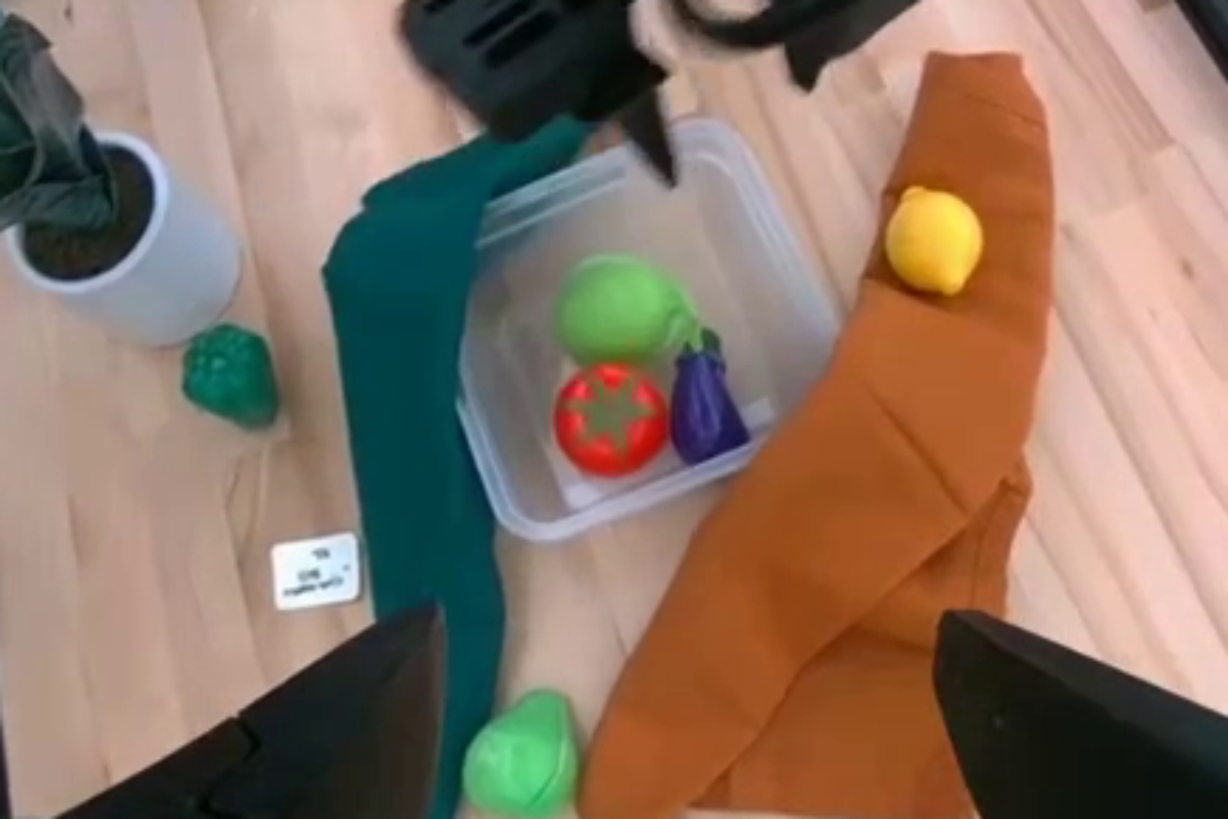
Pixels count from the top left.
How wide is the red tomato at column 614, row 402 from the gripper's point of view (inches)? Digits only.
2.1
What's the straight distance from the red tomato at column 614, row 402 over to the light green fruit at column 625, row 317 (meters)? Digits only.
0.045
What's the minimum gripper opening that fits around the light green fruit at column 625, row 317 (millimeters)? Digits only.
67
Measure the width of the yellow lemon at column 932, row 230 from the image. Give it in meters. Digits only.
0.045
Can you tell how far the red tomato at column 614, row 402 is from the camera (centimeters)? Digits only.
42.9
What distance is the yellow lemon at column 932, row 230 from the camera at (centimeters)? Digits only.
43.7
